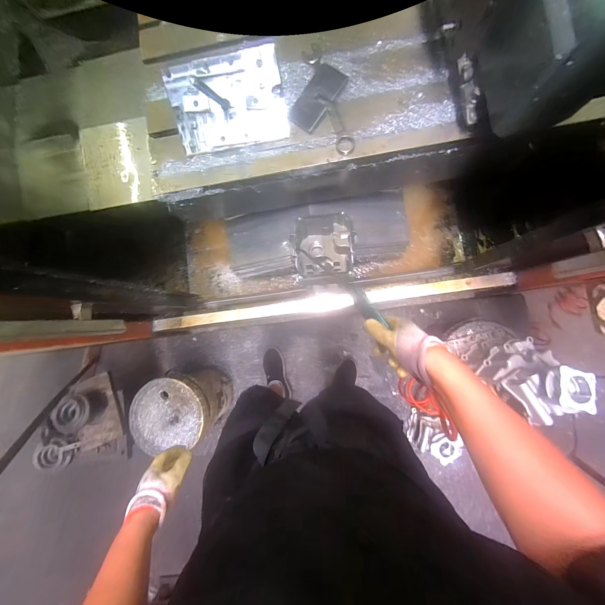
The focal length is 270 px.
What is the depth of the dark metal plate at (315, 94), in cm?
69.2
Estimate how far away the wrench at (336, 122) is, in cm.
68.9
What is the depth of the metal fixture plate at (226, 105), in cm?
68.0
